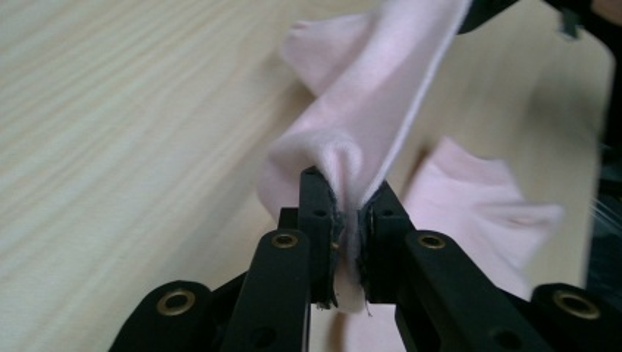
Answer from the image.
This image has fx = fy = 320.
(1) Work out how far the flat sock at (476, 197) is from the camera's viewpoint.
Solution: 0.206 m.
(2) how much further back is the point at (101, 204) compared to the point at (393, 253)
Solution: 0.068 m.
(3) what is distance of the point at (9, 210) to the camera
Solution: 0.134 m.
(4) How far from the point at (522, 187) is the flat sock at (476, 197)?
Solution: 0.046 m.
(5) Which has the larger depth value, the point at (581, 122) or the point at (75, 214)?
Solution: The point at (581, 122).
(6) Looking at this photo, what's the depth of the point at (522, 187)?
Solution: 0.223 m.
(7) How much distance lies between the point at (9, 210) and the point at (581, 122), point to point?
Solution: 0.395 m.
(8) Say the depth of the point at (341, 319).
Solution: 0.153 m.
